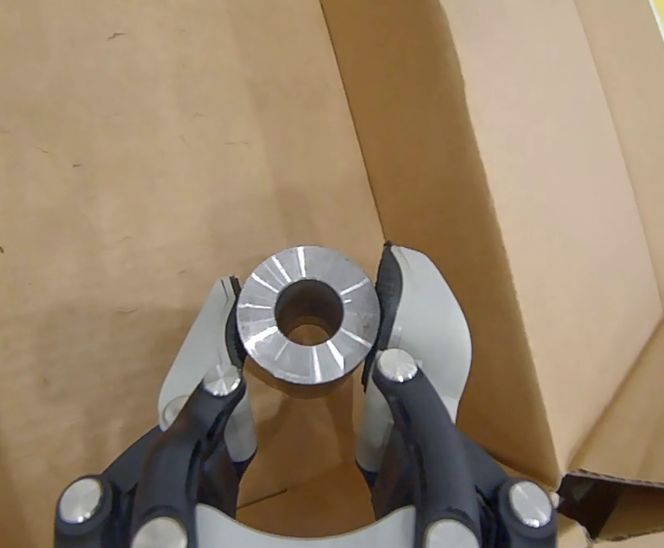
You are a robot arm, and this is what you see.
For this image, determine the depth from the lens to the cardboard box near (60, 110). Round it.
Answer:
approx. 15 centimeters
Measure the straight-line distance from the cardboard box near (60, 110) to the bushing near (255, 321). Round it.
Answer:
approx. 12 centimeters
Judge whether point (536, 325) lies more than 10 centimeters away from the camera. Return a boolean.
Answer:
true
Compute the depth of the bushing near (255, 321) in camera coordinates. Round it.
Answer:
approx. 11 centimeters
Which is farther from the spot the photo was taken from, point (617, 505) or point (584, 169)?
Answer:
point (584, 169)
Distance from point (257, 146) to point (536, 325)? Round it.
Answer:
approx. 13 centimeters
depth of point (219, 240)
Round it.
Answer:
approx. 16 centimeters
